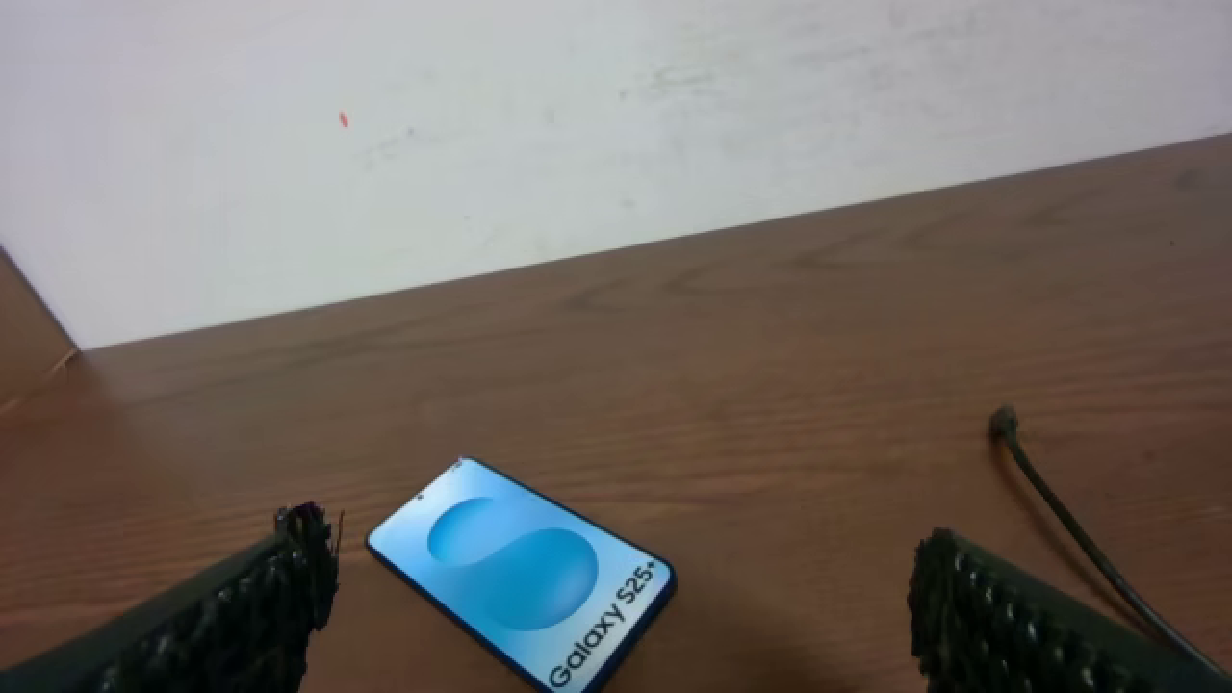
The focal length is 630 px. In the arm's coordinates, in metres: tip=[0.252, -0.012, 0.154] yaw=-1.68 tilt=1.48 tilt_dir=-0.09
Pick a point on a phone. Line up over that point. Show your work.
Phone: pixel (549, 588)
Spot straight below the gripper: below the picture
Error right in the picture ~ -0.060 m
Error up in the picture ~ 0.124 m
Picture right, in the arm's axes = (cos(yaw), sin(yaw)) = (cos(-1.68), sin(-1.68)) = (-0.109, -0.994)
Picture up, in the arm's axes = (-sin(yaw), cos(yaw)) = (0.994, -0.109)
Move = error right * picture right + error up * picture up = -0.060 * (-0.109, -0.994) + 0.124 * (0.994, -0.109) = (0.130, 0.046) m
Target = tip + move = (0.252, -0.012) + (0.130, 0.046) = (0.382, 0.034) m
Distance to move = sqrt(0.130**2 + 0.046**2) = 0.138 m
Already lined up (within 0.02 m)? 0.138 >= 0.02, so no
